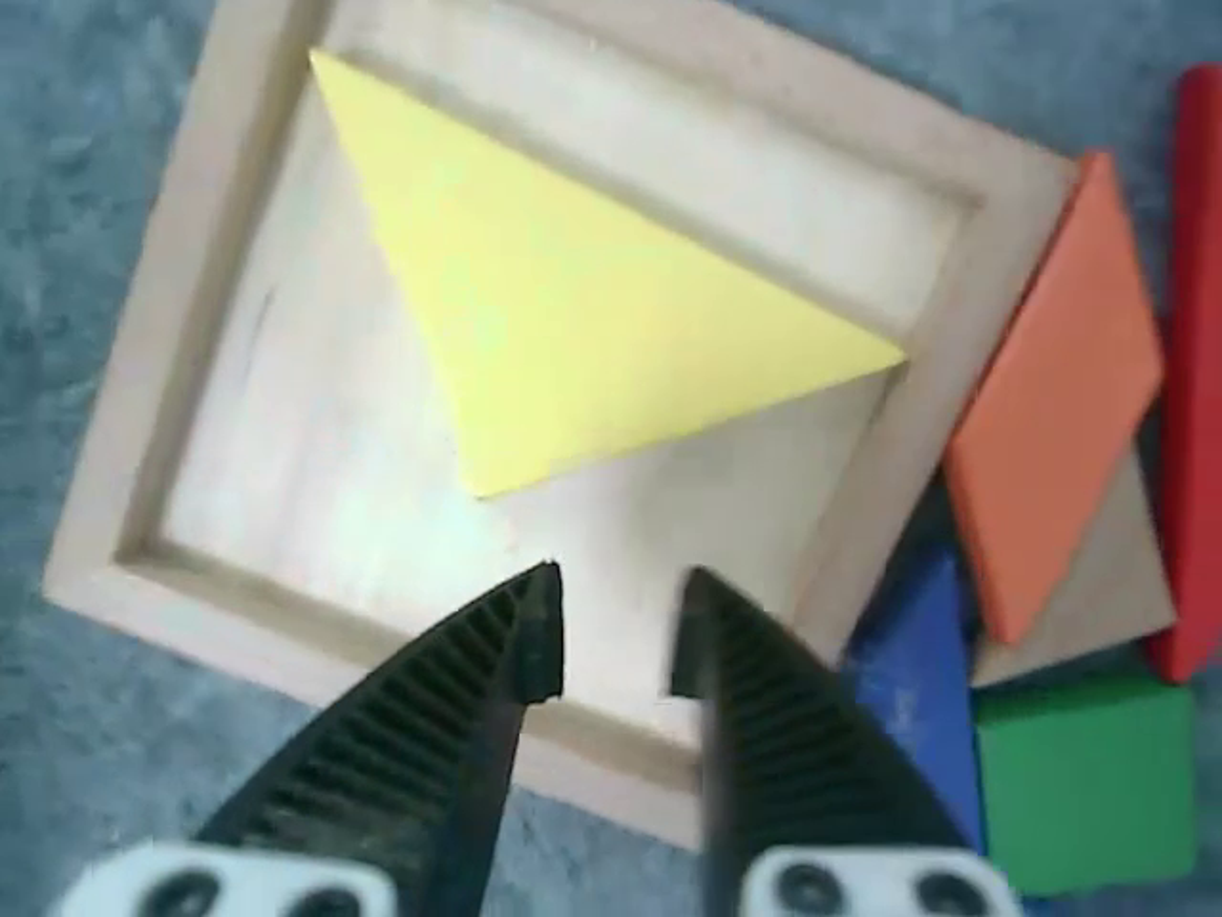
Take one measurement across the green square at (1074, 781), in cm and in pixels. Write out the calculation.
True size ≈ 3.5 cm
Edge pixels: (982, 791), (1193, 770)
Size in pixels = √((1193 - 982)² + (791 - 770)²) = 212 px
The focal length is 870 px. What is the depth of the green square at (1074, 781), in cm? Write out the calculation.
Depth = focal length · true size / size in pixels = 870 · 3.5 / 212 = 14.4 cm
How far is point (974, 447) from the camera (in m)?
0.134
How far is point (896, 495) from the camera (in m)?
0.137
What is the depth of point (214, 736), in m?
0.157
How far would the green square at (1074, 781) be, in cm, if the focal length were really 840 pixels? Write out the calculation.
Depth = focal length · true size / size in pixels = 840 · 3.5 / 212 = 13.9 cm
